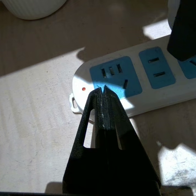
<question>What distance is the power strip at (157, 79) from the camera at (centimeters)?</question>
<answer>13.6 cm</answer>
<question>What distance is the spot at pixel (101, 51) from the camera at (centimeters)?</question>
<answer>19.1 cm</answer>
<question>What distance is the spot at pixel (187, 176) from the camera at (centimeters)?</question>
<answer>14.0 cm</answer>
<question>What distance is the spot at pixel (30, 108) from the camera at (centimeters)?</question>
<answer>17.7 cm</answer>
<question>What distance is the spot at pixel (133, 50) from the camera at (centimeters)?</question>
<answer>14.6 cm</answer>
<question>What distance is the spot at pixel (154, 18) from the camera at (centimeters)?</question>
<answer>19.8 cm</answer>
